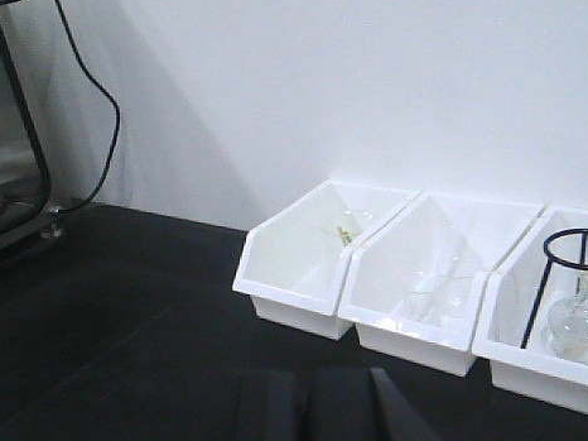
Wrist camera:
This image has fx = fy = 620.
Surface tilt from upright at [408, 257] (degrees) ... 3
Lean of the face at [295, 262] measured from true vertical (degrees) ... 2
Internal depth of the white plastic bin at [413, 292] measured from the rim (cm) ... 10.4
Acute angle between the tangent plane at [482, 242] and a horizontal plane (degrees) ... 85
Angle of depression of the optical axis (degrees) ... 24
